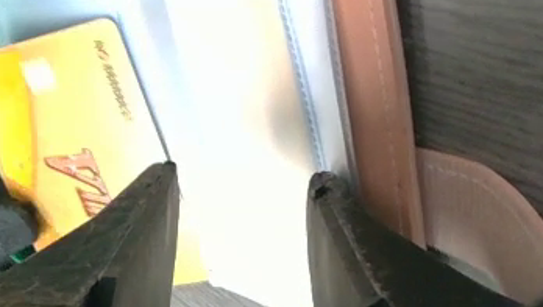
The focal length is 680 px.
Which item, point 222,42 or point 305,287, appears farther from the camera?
point 305,287

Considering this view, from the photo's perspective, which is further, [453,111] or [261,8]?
[261,8]

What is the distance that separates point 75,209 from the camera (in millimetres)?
206

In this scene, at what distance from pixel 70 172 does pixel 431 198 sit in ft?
0.37

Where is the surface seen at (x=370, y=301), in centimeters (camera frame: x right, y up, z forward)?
(1.1, -1.7, 7.8)

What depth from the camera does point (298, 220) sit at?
0.544 feet

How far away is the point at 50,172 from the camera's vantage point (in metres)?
0.20

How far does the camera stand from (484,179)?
0.12m

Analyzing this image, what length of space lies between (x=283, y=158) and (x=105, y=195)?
71 millimetres

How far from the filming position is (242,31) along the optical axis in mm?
150

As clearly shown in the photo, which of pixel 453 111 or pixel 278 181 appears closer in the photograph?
pixel 453 111

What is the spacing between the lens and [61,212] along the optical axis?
0.21 metres

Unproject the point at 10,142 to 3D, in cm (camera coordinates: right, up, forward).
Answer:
(-7.7, 0.3, 19.7)

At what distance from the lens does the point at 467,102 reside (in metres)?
0.12

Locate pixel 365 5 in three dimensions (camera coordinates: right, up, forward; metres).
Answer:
(0.017, 0.027, 0.121)

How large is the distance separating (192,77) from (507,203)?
85 millimetres

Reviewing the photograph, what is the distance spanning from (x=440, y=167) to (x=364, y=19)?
0.102 feet

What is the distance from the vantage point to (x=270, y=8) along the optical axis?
0.14 metres

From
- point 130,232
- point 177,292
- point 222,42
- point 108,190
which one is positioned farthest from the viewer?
point 177,292

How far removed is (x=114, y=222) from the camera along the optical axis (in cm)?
10.8

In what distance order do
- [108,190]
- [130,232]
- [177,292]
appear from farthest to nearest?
[177,292] > [108,190] > [130,232]

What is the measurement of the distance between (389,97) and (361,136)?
0.044ft

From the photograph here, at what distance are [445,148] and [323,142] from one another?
0.03 m
